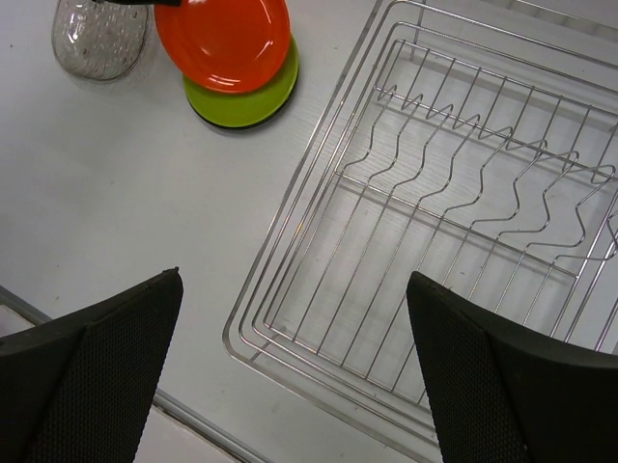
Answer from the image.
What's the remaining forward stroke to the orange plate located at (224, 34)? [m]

about 0.404 metres

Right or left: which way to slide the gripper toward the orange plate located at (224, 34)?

left

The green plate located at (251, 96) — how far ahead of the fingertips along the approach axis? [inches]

about 13.9 inches

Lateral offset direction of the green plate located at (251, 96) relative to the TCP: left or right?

left

